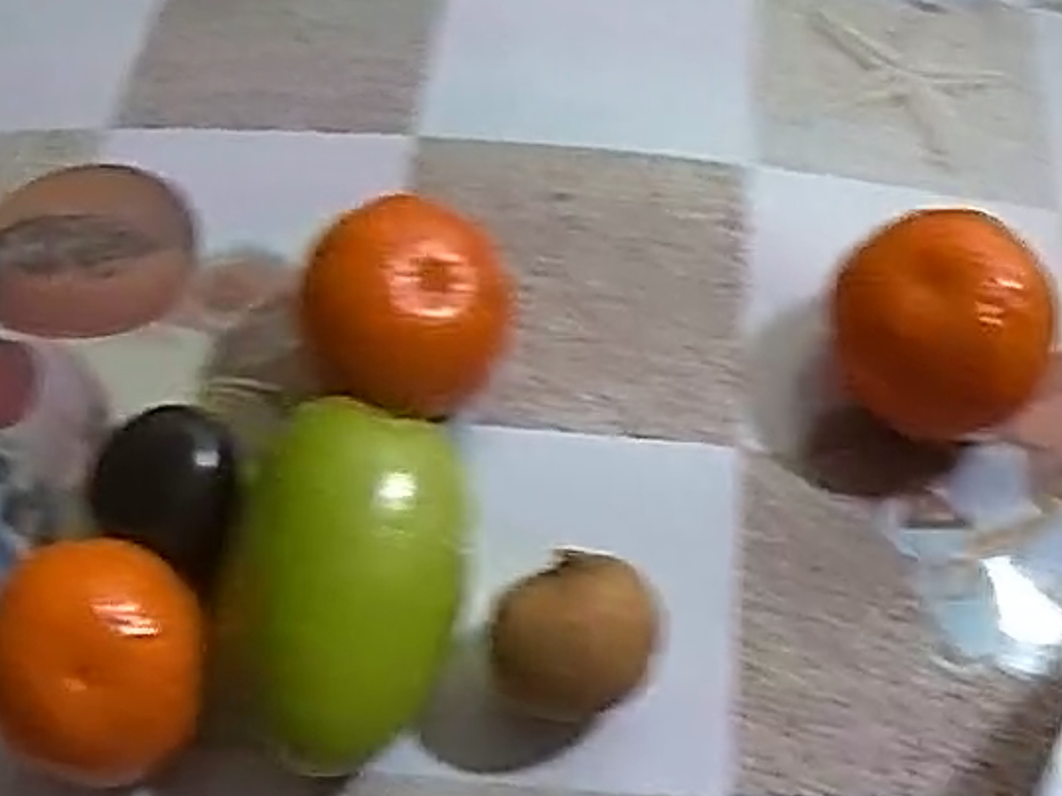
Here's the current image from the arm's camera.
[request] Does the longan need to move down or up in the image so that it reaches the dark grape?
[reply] up
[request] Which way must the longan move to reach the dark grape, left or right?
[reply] left
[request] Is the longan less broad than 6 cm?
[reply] yes
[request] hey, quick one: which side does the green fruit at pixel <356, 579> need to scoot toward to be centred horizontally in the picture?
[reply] right
